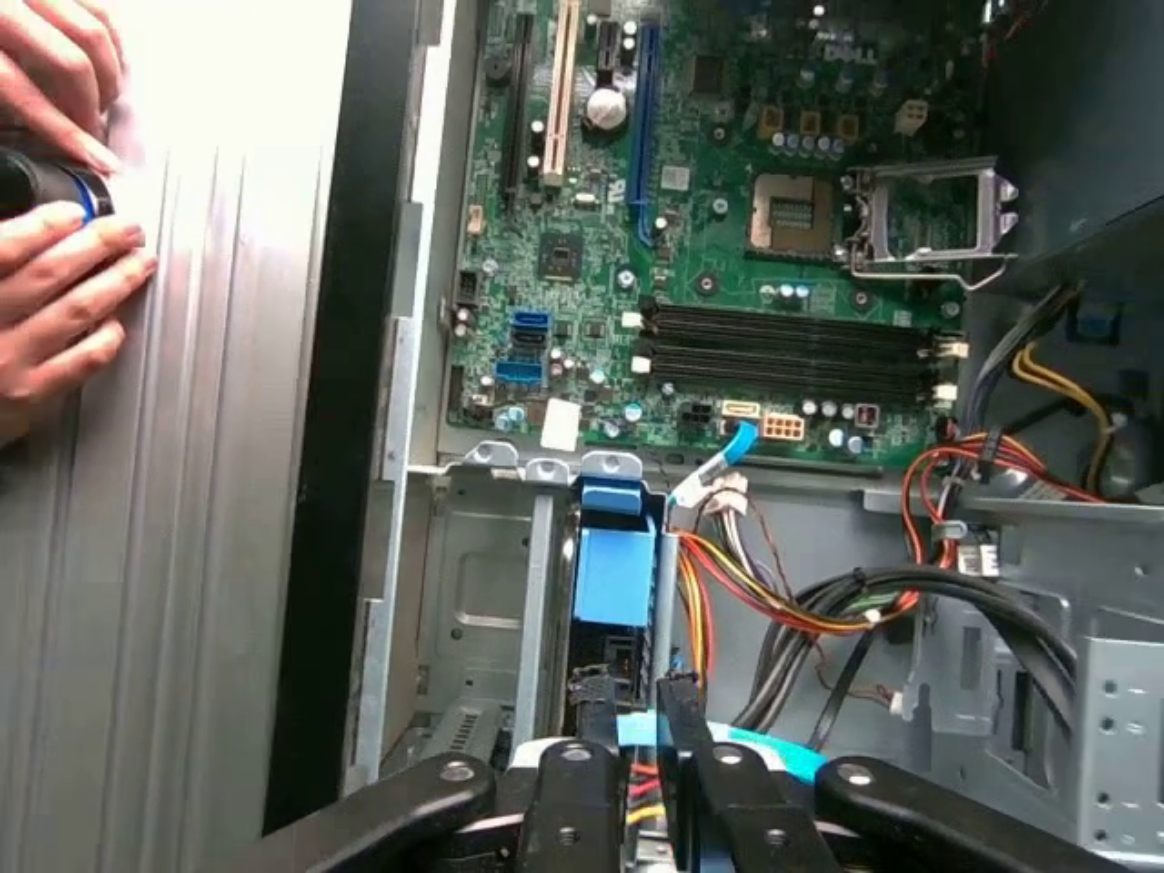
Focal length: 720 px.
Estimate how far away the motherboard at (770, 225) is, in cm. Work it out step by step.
True size ≈ 24.9 cm
Edges: (464, 209), (996, 238)
Size in the image = √((996 − 464)² + (238 − 209)²) = 533 px
Depth = focal length × true size / size in the image = 720 × 24.9 / 533 = 33.6 cm
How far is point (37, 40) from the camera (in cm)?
33.2
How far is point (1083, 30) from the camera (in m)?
0.29
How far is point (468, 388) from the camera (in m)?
0.35
